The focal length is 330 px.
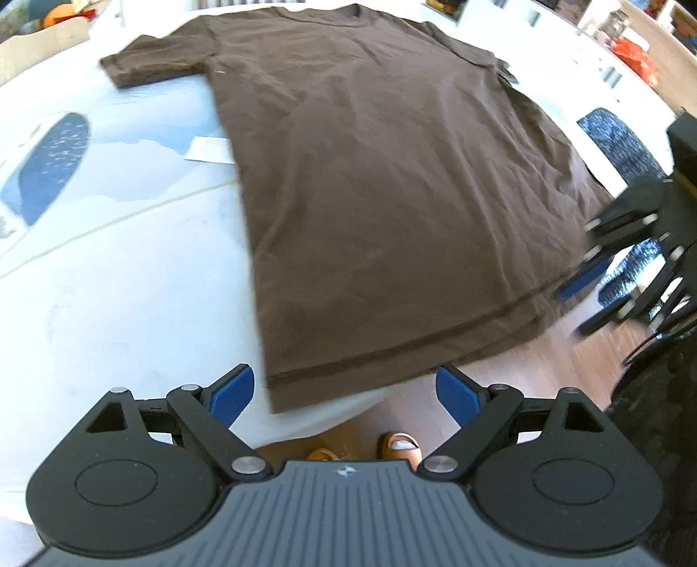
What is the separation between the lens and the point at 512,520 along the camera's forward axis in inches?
1.67

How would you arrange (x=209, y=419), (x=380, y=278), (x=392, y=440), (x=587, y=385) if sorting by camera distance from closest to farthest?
(x=209, y=419) → (x=380, y=278) → (x=392, y=440) → (x=587, y=385)

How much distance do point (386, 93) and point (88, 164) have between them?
12.56 inches

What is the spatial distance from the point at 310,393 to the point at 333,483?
0.403ft

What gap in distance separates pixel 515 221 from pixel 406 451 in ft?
2.231

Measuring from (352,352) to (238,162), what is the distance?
16.5cm

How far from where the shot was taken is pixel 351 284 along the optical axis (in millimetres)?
206

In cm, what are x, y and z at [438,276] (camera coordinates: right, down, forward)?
(6.2, -1.1, 22.4)

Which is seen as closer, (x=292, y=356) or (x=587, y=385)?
(x=292, y=356)

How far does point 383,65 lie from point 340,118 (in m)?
0.184

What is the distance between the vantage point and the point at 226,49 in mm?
325

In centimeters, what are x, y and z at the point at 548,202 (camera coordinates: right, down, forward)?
(21.6, -9.8, 30.1)

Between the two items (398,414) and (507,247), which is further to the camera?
(398,414)

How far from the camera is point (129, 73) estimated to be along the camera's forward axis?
0.249m

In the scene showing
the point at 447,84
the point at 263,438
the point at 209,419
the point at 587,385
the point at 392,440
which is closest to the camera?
the point at 209,419

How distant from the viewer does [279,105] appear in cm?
26.3

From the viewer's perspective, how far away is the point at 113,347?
0.157 m

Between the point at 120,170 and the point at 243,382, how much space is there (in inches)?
8.83

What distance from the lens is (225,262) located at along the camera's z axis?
0.198 metres

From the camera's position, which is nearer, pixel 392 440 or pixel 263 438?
pixel 263 438

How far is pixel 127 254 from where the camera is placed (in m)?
0.184

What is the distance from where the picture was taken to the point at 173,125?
245 mm

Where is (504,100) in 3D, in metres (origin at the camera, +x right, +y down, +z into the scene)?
(0.238, -0.294, 0.402)
